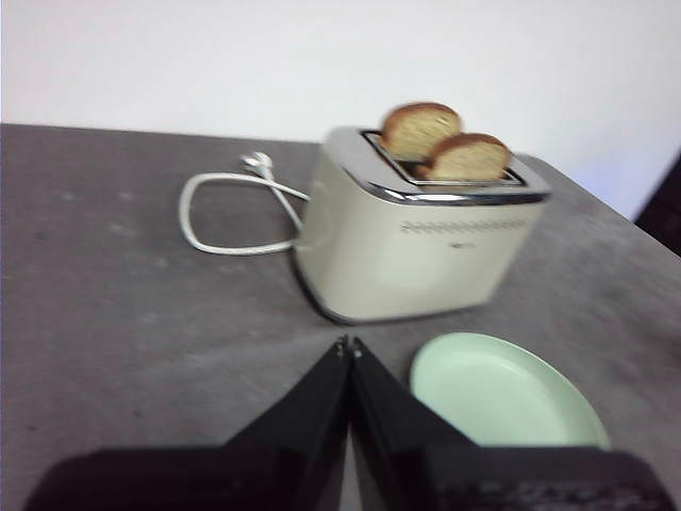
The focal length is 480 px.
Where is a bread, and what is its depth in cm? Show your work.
Pixel: (465, 159)
Endpoints: (464, 133), (464, 181)
Span in the image = 181 − 133 = 48 px
True span ≈ 4.8 cm
Depth = focal length × true span / span in the image = 480 × 4.8 / 48 = 48.0 cm
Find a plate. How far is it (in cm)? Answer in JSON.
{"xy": [500, 395], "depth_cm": 50.8}
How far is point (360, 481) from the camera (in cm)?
11.4
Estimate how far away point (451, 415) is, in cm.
46.9
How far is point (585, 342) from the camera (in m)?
0.636
